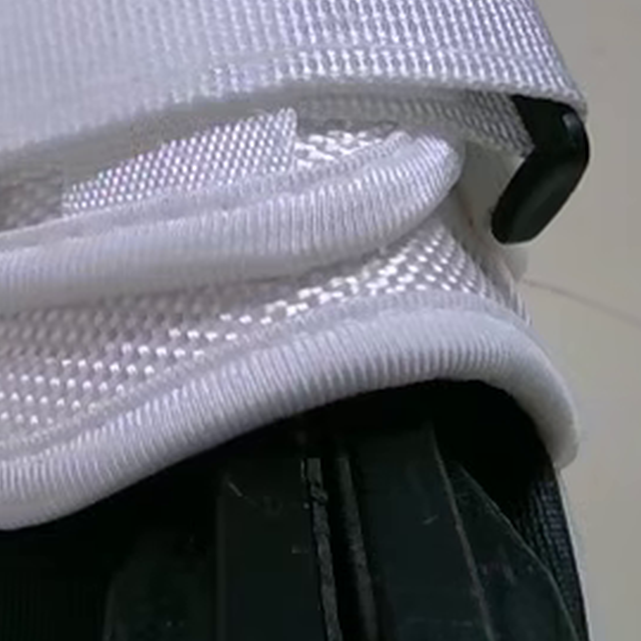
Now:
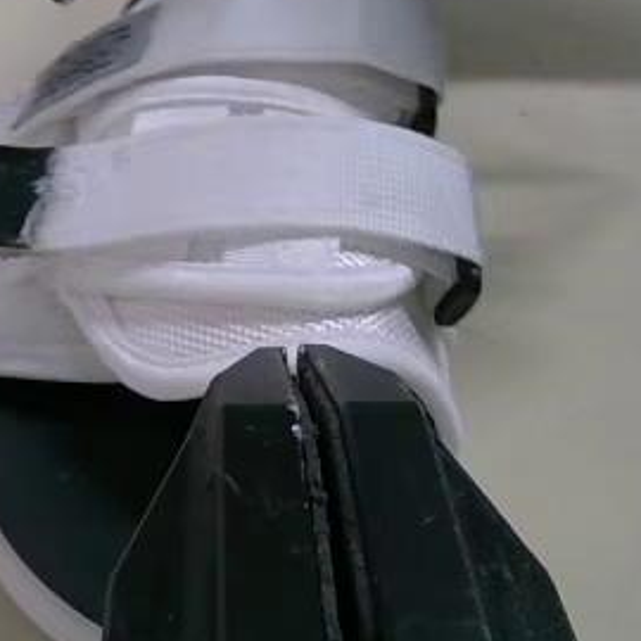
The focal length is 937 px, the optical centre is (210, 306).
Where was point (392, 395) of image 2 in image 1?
on the gripper
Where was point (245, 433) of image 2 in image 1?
on the gripper
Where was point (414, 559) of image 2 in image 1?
on the gripper
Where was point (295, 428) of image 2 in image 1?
on the gripper
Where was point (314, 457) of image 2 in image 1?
on the gripper
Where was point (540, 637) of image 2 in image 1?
on the gripper
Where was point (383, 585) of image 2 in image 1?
on the gripper
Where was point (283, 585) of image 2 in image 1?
on the gripper
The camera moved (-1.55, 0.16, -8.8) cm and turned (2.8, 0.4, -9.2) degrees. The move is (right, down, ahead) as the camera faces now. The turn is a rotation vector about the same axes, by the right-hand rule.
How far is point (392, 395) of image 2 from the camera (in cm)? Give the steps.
Same point in image 1: it moves with the camera, so can't triangulate
Depth ≈ 7.7 cm
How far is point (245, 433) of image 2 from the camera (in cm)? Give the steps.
Same point in image 1: it moves with the camera, so can't triangulate
Depth ≈ 7.4 cm
